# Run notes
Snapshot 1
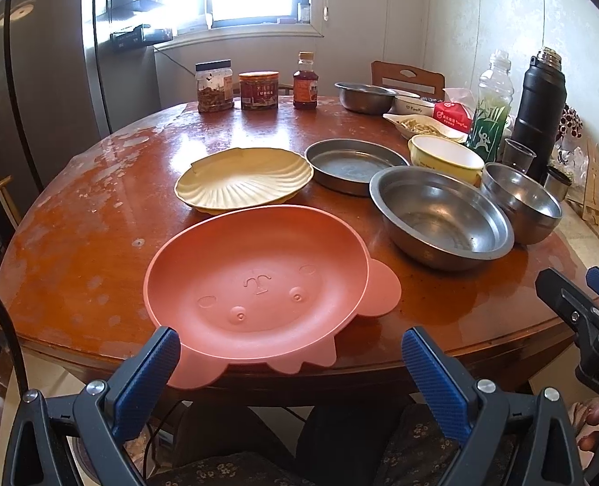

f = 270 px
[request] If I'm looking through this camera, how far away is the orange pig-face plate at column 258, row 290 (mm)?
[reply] 190 mm
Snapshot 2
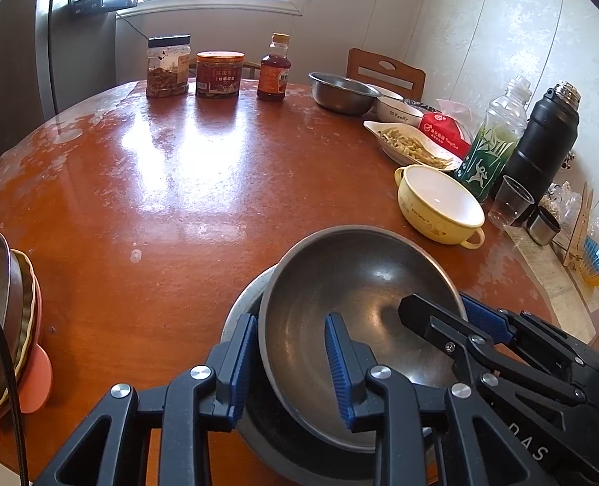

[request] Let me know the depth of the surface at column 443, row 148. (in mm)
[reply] 454 mm
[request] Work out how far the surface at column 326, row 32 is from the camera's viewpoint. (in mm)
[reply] 1063 mm
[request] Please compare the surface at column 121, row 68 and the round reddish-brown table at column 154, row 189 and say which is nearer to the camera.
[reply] the round reddish-brown table at column 154, row 189
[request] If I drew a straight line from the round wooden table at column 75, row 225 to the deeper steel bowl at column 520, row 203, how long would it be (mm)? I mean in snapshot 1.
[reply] 503 mm
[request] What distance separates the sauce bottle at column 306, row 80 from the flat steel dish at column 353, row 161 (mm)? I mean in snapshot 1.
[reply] 351 mm
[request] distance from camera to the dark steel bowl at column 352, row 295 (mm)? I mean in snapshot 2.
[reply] 156 mm
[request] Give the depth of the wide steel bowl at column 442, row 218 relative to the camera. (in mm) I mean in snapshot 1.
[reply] 267 mm
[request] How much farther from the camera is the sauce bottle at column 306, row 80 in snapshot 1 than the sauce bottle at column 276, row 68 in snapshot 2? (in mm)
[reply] 110 mm
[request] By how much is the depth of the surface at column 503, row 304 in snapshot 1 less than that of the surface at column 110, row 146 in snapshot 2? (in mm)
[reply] 119 mm
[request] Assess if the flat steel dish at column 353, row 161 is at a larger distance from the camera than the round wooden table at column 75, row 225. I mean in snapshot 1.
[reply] yes
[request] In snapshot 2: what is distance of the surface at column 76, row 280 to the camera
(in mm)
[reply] 164 mm
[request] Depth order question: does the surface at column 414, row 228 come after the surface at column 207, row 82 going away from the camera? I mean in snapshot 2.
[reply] no
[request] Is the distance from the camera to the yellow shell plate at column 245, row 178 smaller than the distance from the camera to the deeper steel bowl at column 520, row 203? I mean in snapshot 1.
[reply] no
